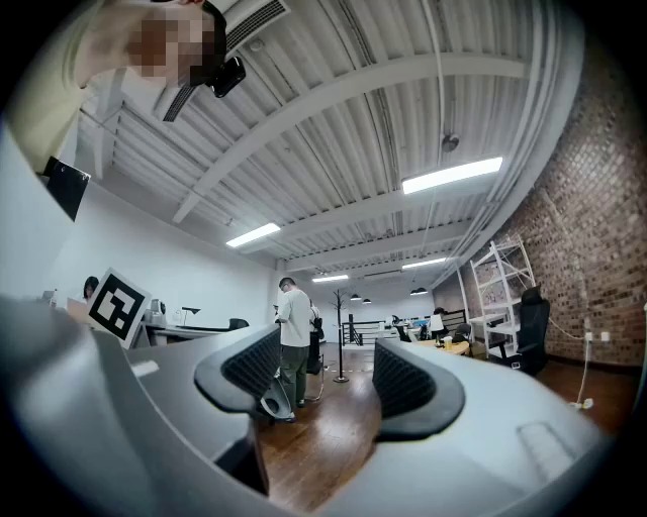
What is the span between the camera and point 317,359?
1891mm

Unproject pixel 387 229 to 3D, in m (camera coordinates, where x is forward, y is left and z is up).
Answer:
(3.234, -1.411, 0.561)

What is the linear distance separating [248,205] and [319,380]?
3368 mm

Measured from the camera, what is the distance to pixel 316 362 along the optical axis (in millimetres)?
1871

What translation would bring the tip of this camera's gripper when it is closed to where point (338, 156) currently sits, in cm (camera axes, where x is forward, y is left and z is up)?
(154.1, -17.1, 124.9)

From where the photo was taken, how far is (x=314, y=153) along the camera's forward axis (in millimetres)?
1630

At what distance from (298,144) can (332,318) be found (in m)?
6.133

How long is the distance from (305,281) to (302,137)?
486.6cm

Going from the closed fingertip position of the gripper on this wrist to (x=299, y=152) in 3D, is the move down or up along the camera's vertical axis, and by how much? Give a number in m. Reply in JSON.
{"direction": "up", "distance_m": 1.272}

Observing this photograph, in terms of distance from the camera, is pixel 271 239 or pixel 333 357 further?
pixel 333 357

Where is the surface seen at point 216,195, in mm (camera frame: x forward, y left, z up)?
(2068, 1741, 961)

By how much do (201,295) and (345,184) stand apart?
10.783ft

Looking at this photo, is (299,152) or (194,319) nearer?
(299,152)

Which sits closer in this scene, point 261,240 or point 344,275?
point 261,240

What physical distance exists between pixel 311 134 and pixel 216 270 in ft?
10.117

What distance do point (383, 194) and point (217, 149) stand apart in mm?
2365

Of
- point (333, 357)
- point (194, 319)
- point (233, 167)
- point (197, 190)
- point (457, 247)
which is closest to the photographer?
point (233, 167)

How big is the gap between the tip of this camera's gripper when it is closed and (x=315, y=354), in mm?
2263

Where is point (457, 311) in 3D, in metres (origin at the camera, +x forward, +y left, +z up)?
(3.764, -4.228, -1.813)

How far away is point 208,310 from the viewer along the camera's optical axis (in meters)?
2.525

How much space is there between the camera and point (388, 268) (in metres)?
5.108

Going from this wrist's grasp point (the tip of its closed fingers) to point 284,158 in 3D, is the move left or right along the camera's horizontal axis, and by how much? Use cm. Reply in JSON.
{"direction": "left", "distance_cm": 48.2}

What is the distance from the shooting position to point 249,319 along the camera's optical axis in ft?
11.154

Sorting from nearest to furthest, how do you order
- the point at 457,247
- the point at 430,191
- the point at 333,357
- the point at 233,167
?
the point at 233,167
the point at 430,191
the point at 457,247
the point at 333,357

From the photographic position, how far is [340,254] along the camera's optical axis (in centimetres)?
399.2

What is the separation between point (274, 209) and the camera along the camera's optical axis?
2543 mm

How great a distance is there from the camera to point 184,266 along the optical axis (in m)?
2.231
